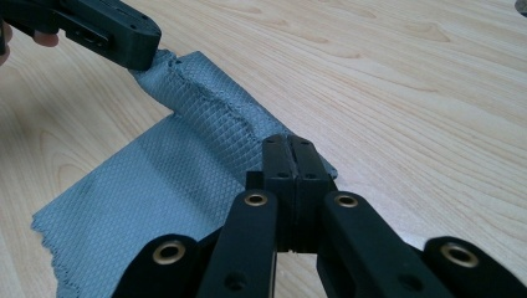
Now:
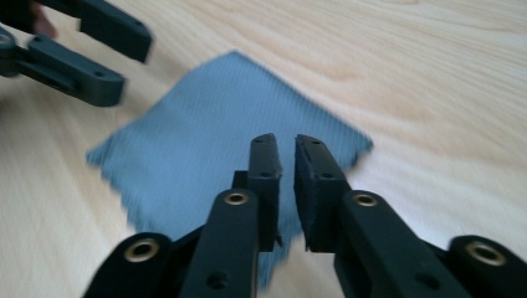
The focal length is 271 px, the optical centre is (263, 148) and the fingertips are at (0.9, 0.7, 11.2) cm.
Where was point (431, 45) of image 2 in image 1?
[367, 103]
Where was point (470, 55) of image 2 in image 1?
[400, 115]
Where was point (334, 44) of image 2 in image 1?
[279, 98]
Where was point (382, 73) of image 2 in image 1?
[322, 133]
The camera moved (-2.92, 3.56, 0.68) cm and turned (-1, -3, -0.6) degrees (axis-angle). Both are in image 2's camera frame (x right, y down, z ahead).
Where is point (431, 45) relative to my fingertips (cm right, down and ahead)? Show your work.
Match in image 1: (367, 103)
Lens distortion: small
Without the rotation = (367, 103) rotated by (1, 3, 0.6) degrees = (384, 98)
Parallax in y = 98 − 45 = 53 px
Pixels from centre = 98 − 148 = -50 px
Depth = (focal length × move down − pixels from centre × move ahead) / parallax = (271 × 3.56 − (-50) × 0.68) / 53 = (964.76 − (-34)) / 53 = 998.76 / 53 = 18.8 cm
Right of the camera ≈ 11.8 cm
Down from the camera ≈ -7.3 cm
From the fingertips = (right, down, depth) − fingertips = (11.8, -7.3, 18.8) − (0.9, 0.7, 11.2) = (10.9, -8.0, 7.6) cm
Between the fingers? no
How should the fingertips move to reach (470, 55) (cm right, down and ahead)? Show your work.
Match in image 1: (400, 115)
Lens distortion: small
Without the rotation = (400, 115) rotated by (1, 3, 0.6) degrees = (419, 111)
Parallax in y = 111 − 55 = 56 px
Pixels from centre = 111 − 148 = -37 px
Depth = (focal length × move down − pixels from centre × move ahead) / parallax = (271 × 3.56 − (-37) × 0.68) / 56 = (964.76 − (-25.16)) / 56 = 989.92 / 56 = 17.7 cm
Right of the camera ≈ 13.7 cm
Down from the camera ≈ -6.2 cm
From the fingertips = (right, down, depth) − fingertips = (13.7, -6.2, 17.7) − (0.9, 0.7, 11.2) = (12.8, -6.9, 6.5) cm
Between the fingers? no
